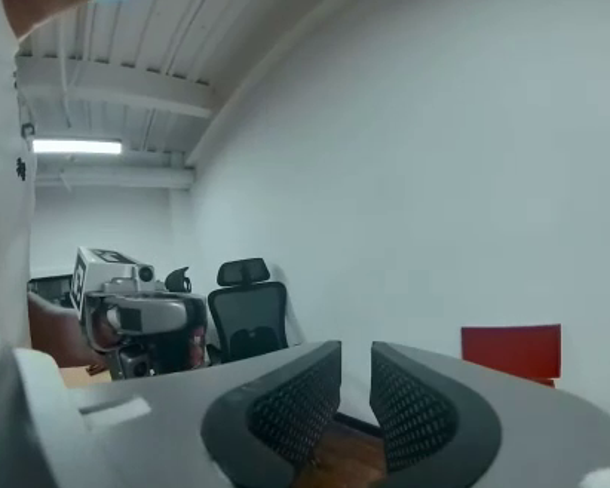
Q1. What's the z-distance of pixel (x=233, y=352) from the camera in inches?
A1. about 49.2 inches

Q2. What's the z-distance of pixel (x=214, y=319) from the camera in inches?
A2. about 50.5 inches

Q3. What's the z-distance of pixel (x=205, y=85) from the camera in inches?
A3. about 69.0 inches

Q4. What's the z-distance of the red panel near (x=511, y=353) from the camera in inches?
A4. about 17.4 inches

